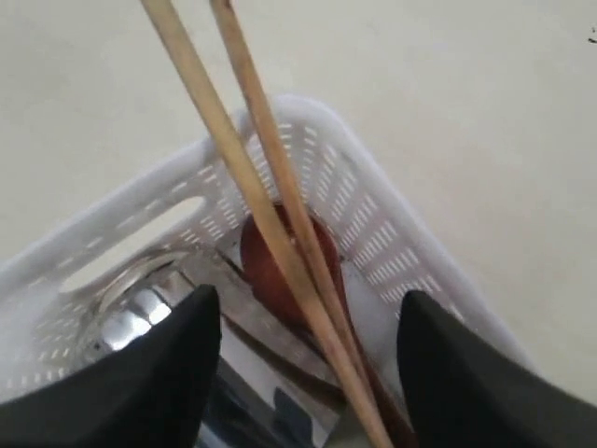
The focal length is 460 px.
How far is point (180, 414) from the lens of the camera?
8.7cm

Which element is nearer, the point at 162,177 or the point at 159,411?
the point at 159,411

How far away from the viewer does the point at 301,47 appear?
234 millimetres

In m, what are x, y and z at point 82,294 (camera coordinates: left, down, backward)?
(0.072, 0.030, -0.156)

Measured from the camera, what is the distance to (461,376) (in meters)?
0.079

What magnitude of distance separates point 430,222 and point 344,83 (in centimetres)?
8.0

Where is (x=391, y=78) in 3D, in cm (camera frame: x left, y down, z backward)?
(-4.7, -6.3, -23.1)

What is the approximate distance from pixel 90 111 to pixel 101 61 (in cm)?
2.7

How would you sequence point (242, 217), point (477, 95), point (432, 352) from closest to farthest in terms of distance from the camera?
point (432, 352) < point (242, 217) < point (477, 95)

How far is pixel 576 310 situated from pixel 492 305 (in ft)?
0.119

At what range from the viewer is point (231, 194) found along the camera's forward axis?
16.7 centimetres

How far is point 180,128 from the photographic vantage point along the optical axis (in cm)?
22.5

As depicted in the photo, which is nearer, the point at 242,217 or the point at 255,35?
the point at 242,217

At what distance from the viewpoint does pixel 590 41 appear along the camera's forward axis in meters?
0.235

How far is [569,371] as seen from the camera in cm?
19.7

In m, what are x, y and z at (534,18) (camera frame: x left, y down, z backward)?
(-0.121, -0.096, -0.238)

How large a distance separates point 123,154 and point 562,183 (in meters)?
0.209

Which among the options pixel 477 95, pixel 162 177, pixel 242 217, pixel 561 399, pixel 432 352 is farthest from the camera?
pixel 477 95

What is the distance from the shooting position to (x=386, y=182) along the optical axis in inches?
8.60

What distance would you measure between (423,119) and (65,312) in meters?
0.174

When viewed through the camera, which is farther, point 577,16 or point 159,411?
point 577,16

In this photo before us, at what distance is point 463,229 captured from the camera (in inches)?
8.41

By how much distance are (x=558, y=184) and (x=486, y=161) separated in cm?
3.5
